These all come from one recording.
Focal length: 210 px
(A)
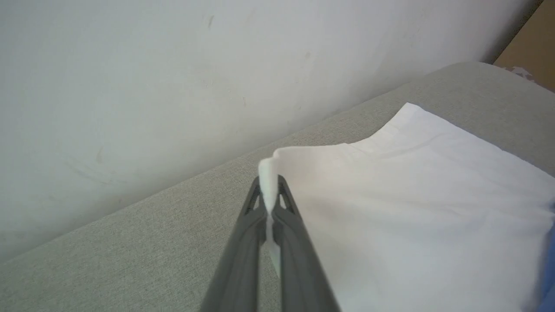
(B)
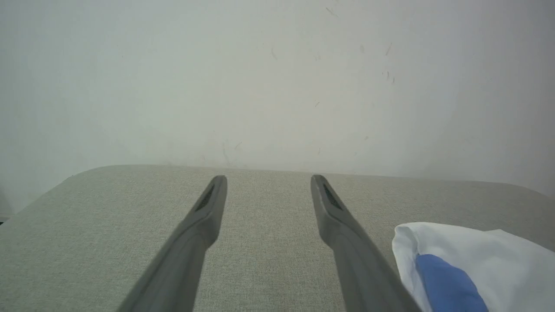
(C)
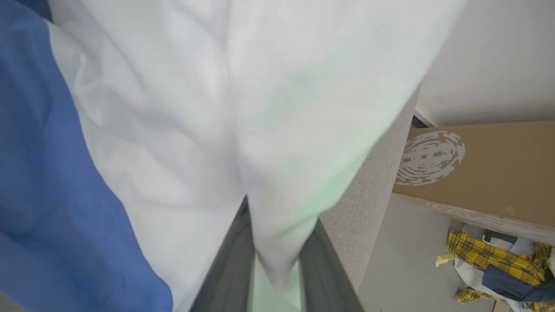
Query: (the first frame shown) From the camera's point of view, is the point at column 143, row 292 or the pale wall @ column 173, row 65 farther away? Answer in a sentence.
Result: I think the pale wall @ column 173, row 65.
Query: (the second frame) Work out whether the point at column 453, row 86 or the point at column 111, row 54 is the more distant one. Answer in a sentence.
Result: It would be the point at column 453, row 86.
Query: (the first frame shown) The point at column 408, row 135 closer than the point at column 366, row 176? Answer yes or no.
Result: no
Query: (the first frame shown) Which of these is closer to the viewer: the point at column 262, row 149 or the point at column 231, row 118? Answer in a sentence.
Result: The point at column 262, row 149 is nearer.
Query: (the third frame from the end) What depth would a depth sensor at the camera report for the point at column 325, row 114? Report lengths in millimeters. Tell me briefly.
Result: Close to 484 millimeters.
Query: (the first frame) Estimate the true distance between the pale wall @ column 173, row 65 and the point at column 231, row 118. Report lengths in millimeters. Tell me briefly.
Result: About 126 millimeters, straight-line.
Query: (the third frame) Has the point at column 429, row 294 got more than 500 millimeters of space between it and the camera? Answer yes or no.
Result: yes
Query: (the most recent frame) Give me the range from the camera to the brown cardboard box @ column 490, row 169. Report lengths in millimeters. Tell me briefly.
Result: 523 millimeters, roughly.
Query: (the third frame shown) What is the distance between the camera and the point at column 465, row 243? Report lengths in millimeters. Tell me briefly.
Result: Roughly 1010 millimeters.
